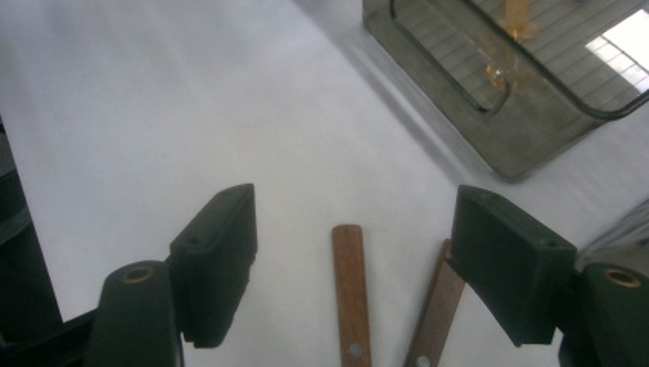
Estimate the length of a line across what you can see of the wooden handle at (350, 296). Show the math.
Physical span ≈ 1.5 cm
Opposite edges: (337, 297), (366, 295)
Span in the image = √((366 − 337)² + (297 − 295)²) = 29 px
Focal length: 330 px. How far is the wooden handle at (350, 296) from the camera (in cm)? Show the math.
Depth = focal length × physical span / span in the image = 330 × 1.5 / 29 = 17.1 cm
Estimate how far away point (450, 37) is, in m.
0.159
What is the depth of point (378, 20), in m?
0.208
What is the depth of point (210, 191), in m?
0.202
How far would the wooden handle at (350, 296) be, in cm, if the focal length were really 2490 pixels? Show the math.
Depth = focal length × physical span / span in the image = 2490 × 1.5 / 29 = 128.8 cm
